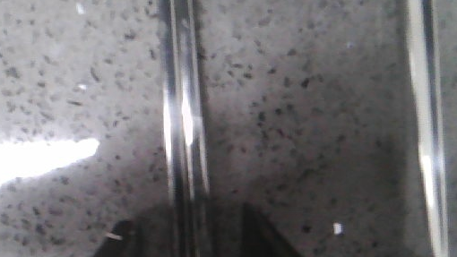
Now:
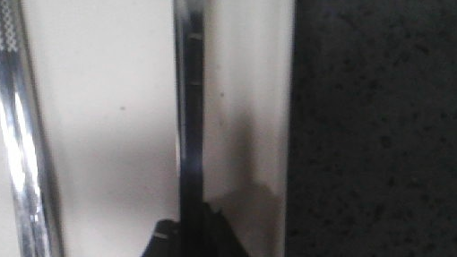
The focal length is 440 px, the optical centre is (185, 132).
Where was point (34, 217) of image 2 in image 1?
out of view
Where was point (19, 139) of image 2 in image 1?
out of view
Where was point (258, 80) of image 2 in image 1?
out of view
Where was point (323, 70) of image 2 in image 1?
out of view
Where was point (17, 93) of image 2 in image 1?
out of view
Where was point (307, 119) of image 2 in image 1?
out of view
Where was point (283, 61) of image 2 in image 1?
out of view
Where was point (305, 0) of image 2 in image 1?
out of view
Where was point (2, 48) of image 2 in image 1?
out of view
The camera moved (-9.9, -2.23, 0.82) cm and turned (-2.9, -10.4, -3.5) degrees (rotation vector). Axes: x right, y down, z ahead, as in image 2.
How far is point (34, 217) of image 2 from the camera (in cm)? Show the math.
In image 1: out of view, so can't triangulate
Estimated depth: about 13.8 cm
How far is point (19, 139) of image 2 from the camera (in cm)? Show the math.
In image 1: out of view, so can't triangulate
Estimated depth: about 13.2 cm
